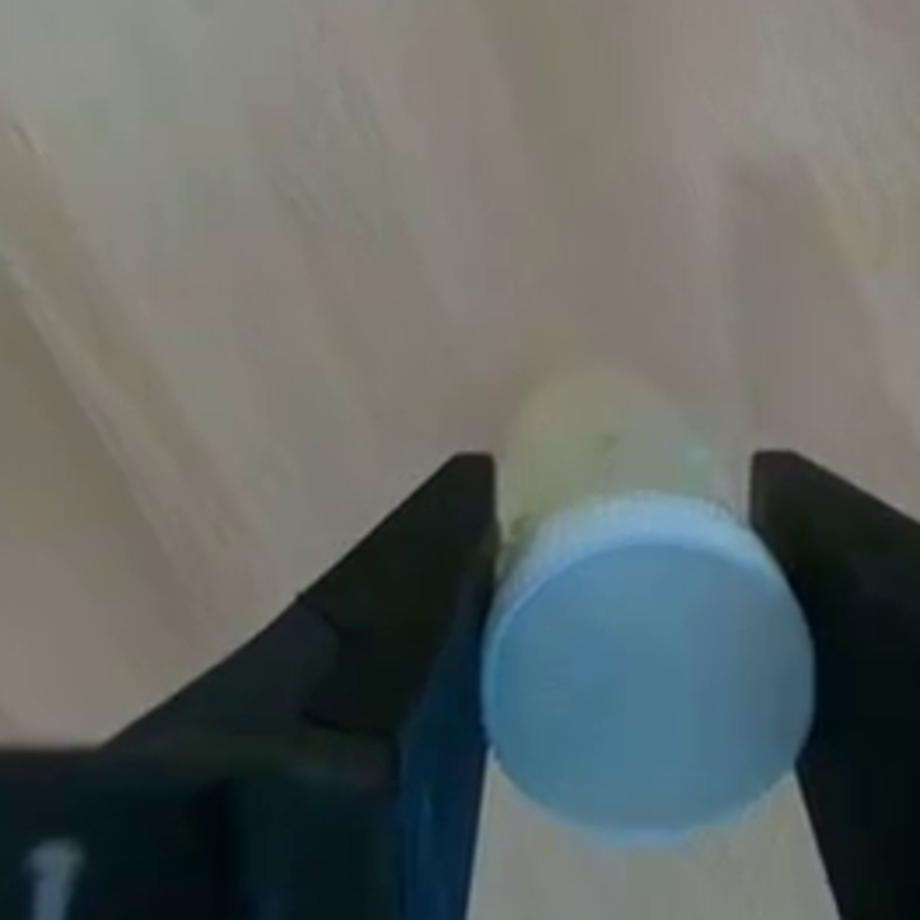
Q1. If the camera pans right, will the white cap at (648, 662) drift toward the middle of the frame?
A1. yes

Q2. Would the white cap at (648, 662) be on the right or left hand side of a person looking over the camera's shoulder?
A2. right

